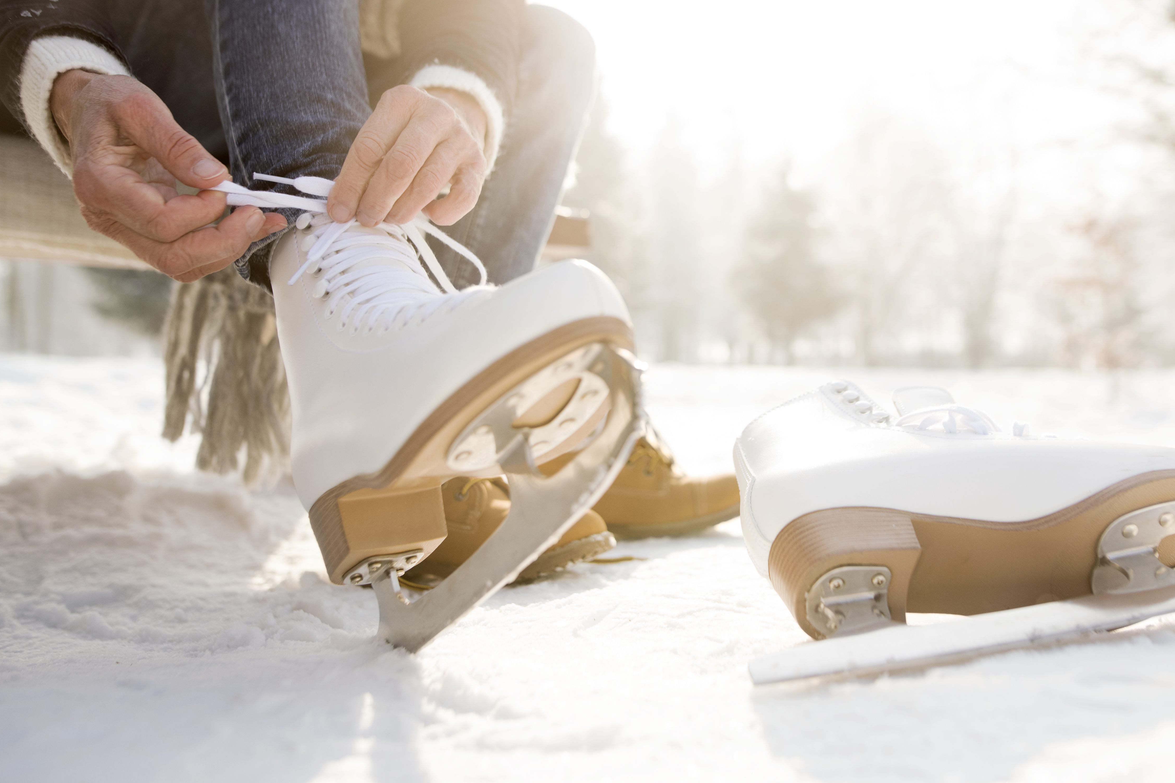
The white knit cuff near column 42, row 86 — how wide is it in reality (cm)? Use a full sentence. The estimated width of the white knit cuff near column 42, row 86 is 6.5 cm.
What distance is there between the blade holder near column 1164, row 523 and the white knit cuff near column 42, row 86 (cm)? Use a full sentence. Between the blade holder near column 1164, row 523 and the white knit cuff near column 42, row 86, the distance is 65.7 cm.
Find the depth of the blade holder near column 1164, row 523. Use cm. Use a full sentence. The distance between the lens and the blade holder near column 1164, row 523 is 47.2 cm.
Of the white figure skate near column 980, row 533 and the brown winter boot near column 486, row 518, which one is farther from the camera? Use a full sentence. Of the brown winter boot near column 486, row 518 and the white figure skate near column 980, row 533, the one sitting further away is the brown winter boot.
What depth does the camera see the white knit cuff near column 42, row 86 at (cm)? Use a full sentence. From the viewpoint of this photo, the white knit cuff near column 42, row 86 is 53.8 cm away.
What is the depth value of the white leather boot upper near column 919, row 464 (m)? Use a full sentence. The distance from the camera to the white leather boot upper near column 919, row 464 is 0.472 m.
